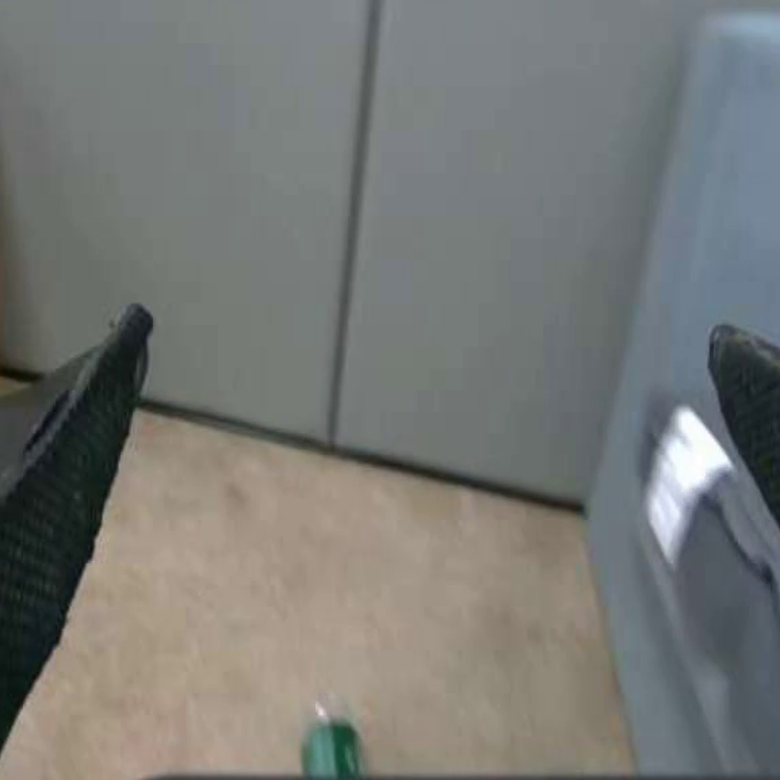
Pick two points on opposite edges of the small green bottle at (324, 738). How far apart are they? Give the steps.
True size ≈ 4.9 cm
Edge pixels: (305, 738), (359, 738)
Size in pixels = 359 − 305 = 54 px
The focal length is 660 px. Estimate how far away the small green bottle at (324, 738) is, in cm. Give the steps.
Distance = focal length × true size ÷ size in pixels = 660 × 4.9 ÷ 54 = 59.9 cm
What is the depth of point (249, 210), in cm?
95.5
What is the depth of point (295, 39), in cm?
88.0
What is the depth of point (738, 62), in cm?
68.5
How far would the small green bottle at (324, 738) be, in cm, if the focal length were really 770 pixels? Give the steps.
Distance = focal length × true size ÷ size in pixels = 770 × 4.9 ÷ 54 = 69.9 cm
